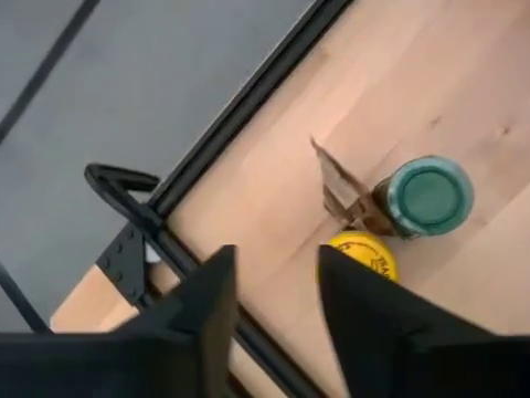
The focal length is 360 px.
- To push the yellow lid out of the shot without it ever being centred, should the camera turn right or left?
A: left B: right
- A
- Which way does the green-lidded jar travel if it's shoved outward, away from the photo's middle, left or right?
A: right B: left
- A
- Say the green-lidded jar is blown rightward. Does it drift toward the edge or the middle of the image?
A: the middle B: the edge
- B
